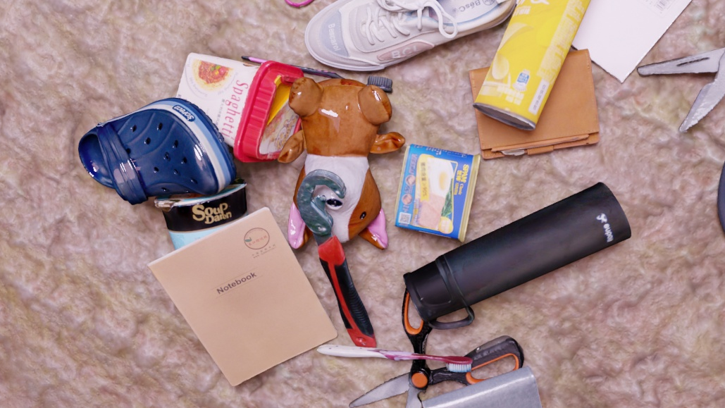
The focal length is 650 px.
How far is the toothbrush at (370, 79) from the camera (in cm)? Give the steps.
Edge pixels: (242, 55), (392, 89)
Real size parallel to the image plane ≈ 18.3 cm
Size in the image = √((392 - 242)² + (89 - 55)²) = 154 px
Distance from the camera = focal length × real size / size in the image = 650 × 18.3 / 154 = 77.2 cm
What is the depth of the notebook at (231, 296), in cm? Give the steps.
Edge pixels: (208, 234), (279, 363)
Real size parallel to the image plane ≈ 17.1 cm
Size in the image = √((279 - 208)² + (363 - 234)²) = 147 px
Distance from the camera = focal length × real size / size in the image = 650 × 17.1 / 147 = 75.6 cm
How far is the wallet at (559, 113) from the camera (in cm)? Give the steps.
Edge pixels: (475, 117), (595, 94)
Real size parallel to the image plane ≈ 13.7 cm
Size in the image = √((595 - 475)² + (117 - 94)²) = 122 px
Distance from the camera = focal length × real size / size in the image = 650 × 13.7 / 122 = 73.0 cm
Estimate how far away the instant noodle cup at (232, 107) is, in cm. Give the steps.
Edge pixels: (181, 75), (304, 75)
Real size parallel to the image plane ≈ 14.2 cm
Size in the image = 304 - 181 = 123 px
Distance from the camera = focal length × real size / size in the image = 650 × 14.2 / 123 = 75.0 cm
